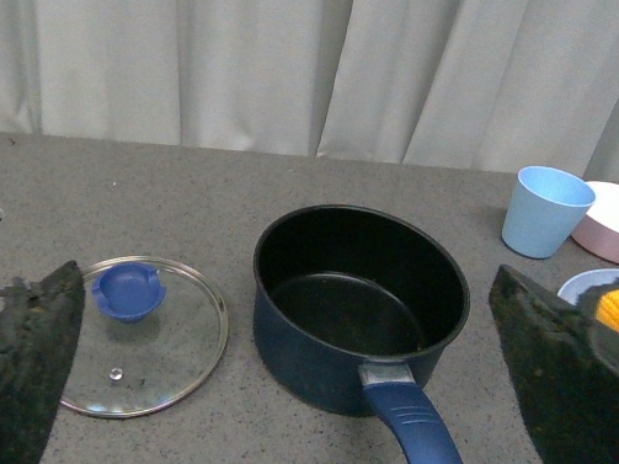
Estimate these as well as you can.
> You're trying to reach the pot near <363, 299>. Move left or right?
right
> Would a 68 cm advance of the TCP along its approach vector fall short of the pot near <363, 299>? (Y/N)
N
